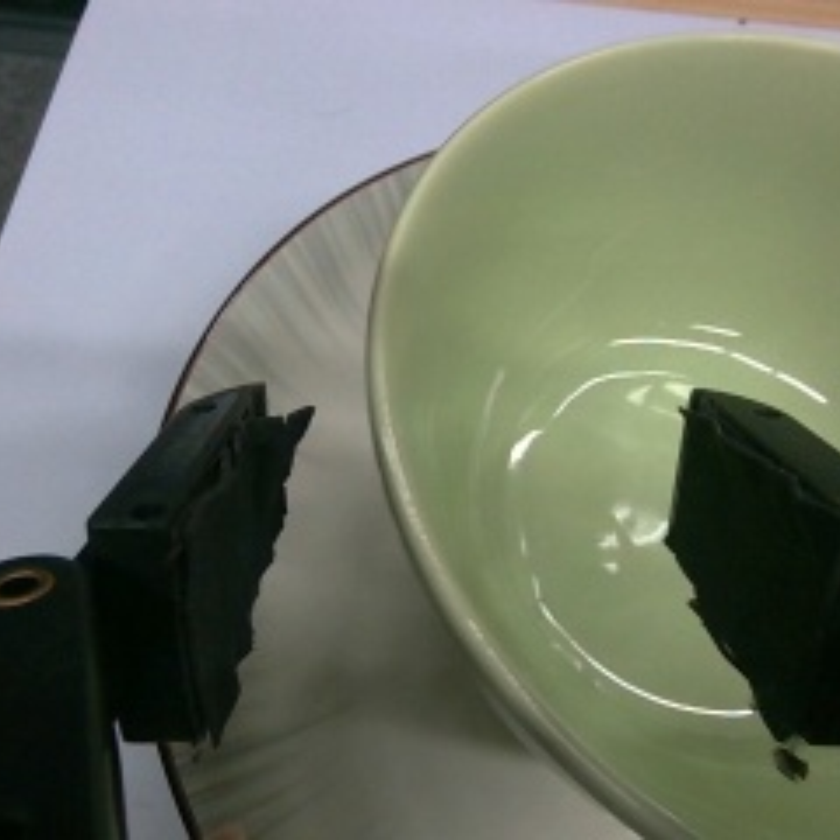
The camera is 14.6 centimeters above the table.
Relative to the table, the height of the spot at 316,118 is 0.0 centimeters.
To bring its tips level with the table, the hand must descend 4.2 centimeters.
